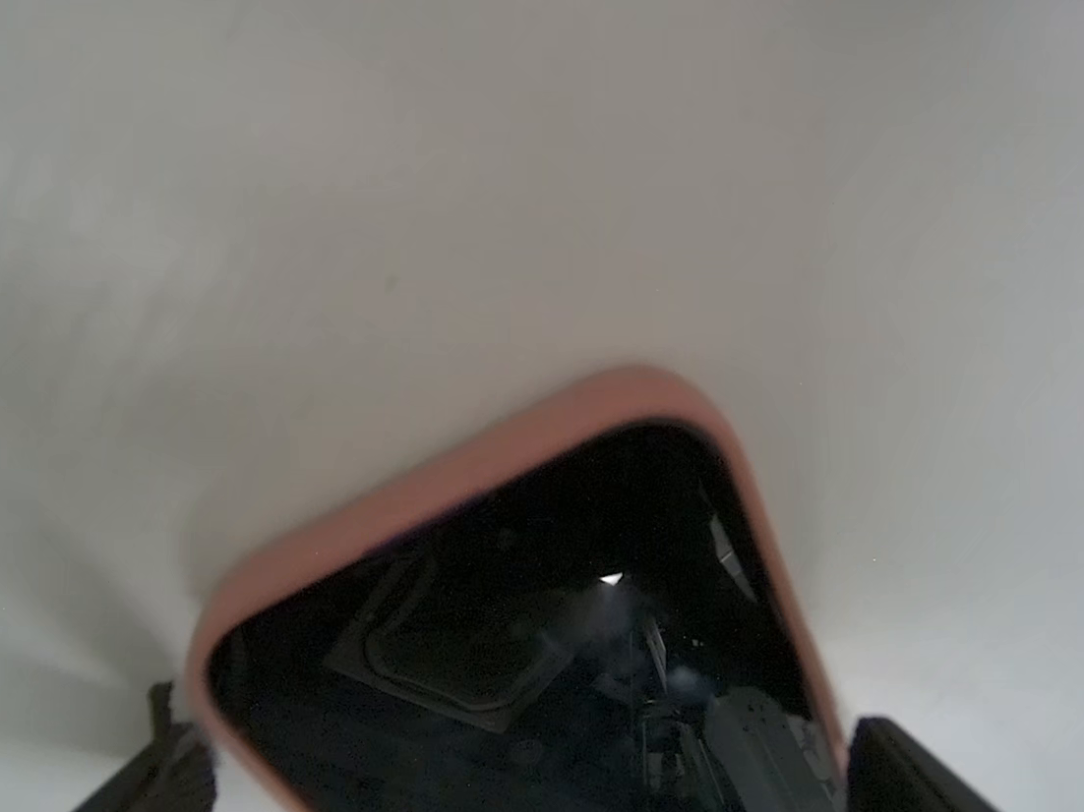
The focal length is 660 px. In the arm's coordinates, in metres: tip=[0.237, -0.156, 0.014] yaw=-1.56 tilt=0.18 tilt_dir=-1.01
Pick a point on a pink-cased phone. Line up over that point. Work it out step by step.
Pink-cased phone: at (631, 395)
Where the gripper would land: (535, 761)
Error right in the image ≈ 0.014 m
Error up in the image ≈ 0.052 m
Image right, in the arm's axes = (cos(yaw), sin(yaw)) = (cos(-1.56), sin(-1.56)) = (0.011, -1.000)
Image up, in the arm's axes = (-sin(yaw), cos(yaw)) = (1.000, 0.011)
Move = error right * image right + error up * image up = 0.014 * (0.011, -1.000) + 0.052 * (1.000, 0.011) = (0.052, -0.013) m
New position = tip + move = (0.237, -0.156) + (0.052, -0.013) = (0.289, -0.169) m
Distance to move = sqrt(0.052^2 + (-0.013)^2) = 0.054 m
Already lined up (within 0.02 m)? 0.054 >= 0.02, so no
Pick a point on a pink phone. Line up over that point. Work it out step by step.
Pink phone: at (506, 670)
Where the gripper would land: (535, 761)
Error right in the image ≈ -0.004 m
Error up in the image ≈ 0.015 m
Image right, in the arm's axes = (cos(yaw), sin(yaw)) = (cos(-1.56), sin(-1.56)) = (0.011, -1.000)
Image up, in the arm's axes = (-sin(yaw), cos(yaw)) = (1.000, 0.011)
Move = error right * image right + error up * image up = -0.004 * (0.011, -1.000) + 0.015 * (1.000, 0.011) = (0.015, 0.004) m
New position = tip + move = (0.237, -0.156) + (0.015, 0.004) = (0.252, -0.152) m
Distance to move = sqrt(0.015^2 + 0.004^2) = 0.016 m
Already lined up (within 0.02 m)? 0.016 < 0.02, so yes
